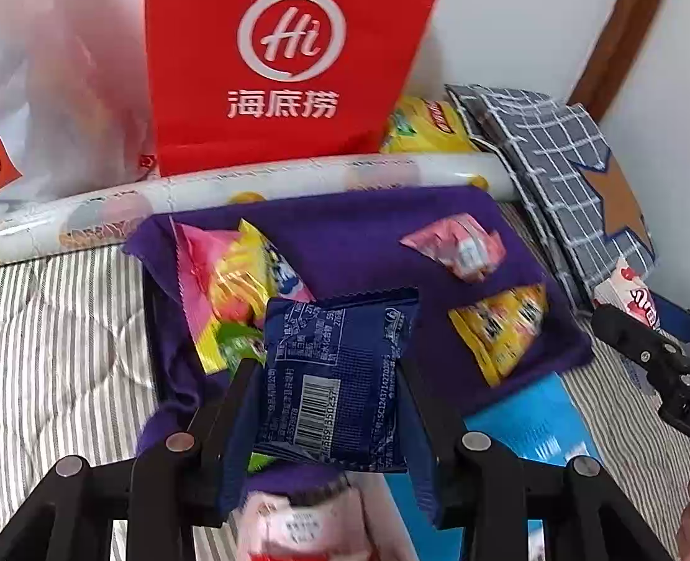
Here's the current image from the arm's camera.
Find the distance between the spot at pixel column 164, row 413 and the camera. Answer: That's 182 mm.
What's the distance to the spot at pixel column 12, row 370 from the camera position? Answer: Its depth is about 197 mm.
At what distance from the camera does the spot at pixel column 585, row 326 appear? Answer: Somewhere near 352 mm.
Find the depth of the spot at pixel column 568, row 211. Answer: It's 354 mm away.
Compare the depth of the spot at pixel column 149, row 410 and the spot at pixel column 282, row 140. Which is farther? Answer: Farther: the spot at pixel column 282, row 140
